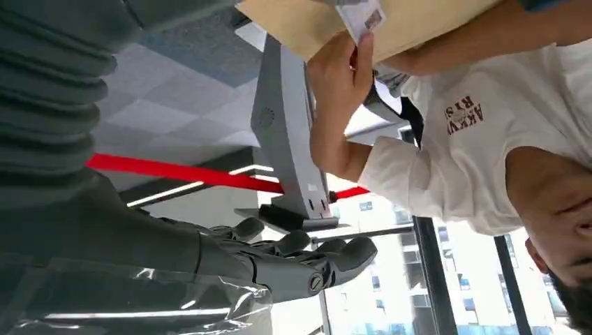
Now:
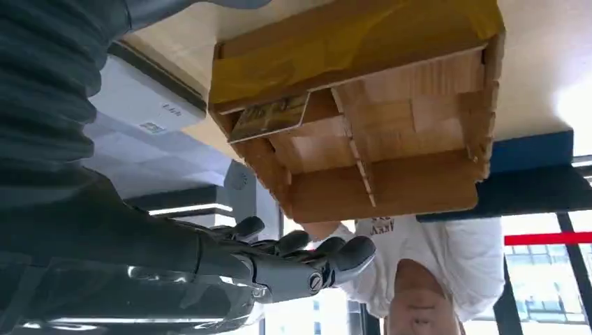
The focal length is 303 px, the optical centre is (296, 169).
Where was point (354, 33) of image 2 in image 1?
out of view
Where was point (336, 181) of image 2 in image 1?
out of view
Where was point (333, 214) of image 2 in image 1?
out of view
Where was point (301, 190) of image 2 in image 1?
out of view
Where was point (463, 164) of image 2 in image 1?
out of view
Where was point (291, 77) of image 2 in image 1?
out of view
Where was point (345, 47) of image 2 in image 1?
out of view
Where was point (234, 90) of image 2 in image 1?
out of view
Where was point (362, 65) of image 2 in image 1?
out of view
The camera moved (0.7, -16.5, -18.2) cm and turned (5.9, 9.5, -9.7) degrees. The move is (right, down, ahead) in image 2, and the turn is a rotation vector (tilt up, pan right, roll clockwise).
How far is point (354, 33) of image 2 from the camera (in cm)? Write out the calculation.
Same point in image 1: out of view, so can't triangulate
Depth by eye: about 21.8 cm
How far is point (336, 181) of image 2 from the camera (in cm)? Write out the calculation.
Same point in image 1: out of view, so can't triangulate
Depth by eye: about 35.4 cm
